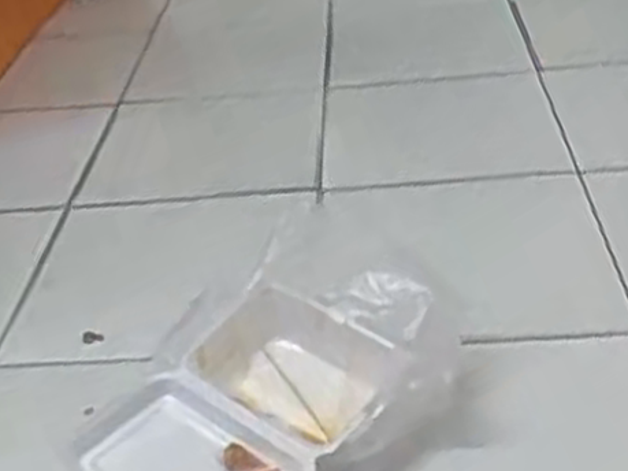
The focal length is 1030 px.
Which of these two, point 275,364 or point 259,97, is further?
point 259,97

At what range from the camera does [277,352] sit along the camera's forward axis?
2.902 ft

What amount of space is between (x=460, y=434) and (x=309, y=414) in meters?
0.12

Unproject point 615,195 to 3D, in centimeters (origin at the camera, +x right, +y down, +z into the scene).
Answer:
(34.0, -4.6, 115.8)

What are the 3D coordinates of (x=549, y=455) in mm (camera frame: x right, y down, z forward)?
(183, 170, 811)

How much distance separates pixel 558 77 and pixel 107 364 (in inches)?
30.48

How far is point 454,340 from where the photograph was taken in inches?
37.29

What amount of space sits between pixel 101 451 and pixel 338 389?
0.19 meters

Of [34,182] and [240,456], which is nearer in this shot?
[240,456]

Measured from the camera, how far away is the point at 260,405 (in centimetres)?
85.0

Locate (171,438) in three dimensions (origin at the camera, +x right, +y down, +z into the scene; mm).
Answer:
(-112, 160, 826)

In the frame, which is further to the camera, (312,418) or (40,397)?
(40,397)

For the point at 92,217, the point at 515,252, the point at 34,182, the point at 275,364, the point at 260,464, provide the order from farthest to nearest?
1. the point at 34,182
2. the point at 92,217
3. the point at 515,252
4. the point at 275,364
5. the point at 260,464

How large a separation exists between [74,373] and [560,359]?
0.43m

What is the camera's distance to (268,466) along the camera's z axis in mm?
787

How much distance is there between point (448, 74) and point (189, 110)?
36.9 cm

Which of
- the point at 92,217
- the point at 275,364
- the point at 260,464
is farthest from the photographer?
the point at 92,217

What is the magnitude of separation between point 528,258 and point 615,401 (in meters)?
0.24

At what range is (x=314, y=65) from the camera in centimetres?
158.4

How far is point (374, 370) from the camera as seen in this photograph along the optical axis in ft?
2.69

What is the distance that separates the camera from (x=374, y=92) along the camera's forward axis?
1.38m

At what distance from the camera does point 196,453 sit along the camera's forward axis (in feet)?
2.66

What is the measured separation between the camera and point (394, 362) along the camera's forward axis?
81.9 centimetres
